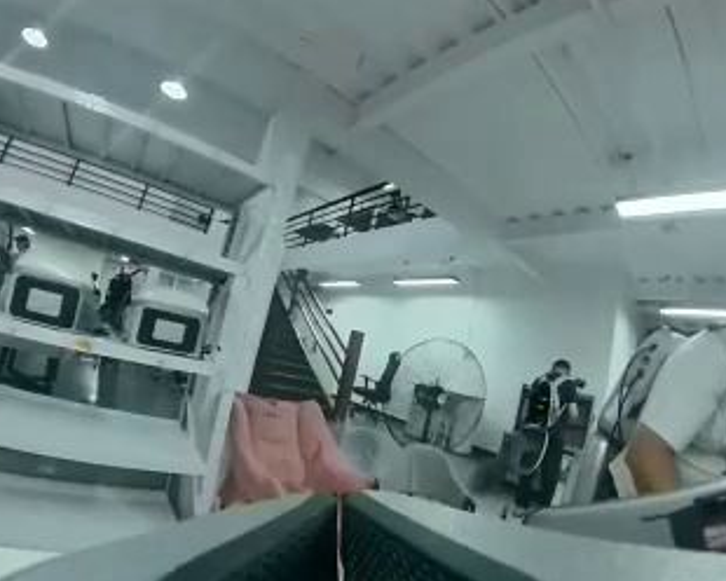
(1) Hey, which is nearer the camera, point x=244, y=183 or point x=497, y=127? Tell me briefly.
Solution: Point x=244, y=183, by the look of it.
(2) Checking: how far is point x=78, y=338 from my camera right now, in feet? Tell me briefly.
Solution: About 3.3 ft.
(3) How far away does point x=375, y=76 sit from the point where this was shot, in feet? Tell me briefly.
Solution: Roughly 7.1 ft from the viewpoint.
(4) Which is nearer in depth, point x=200, y=347 or point x=310, y=488? Tell me briefly.
Solution: Point x=200, y=347, by the look of it.
(5) Guess how far point x=401, y=460 is from the lens. (in feet) Tell me briefly.
Solution: Around 5.9 ft.
(6) Give me the direct distance from point x=401, y=460 to point x=375, y=76. (in feet) Tell me briefly.
Solution: approx 7.8 ft
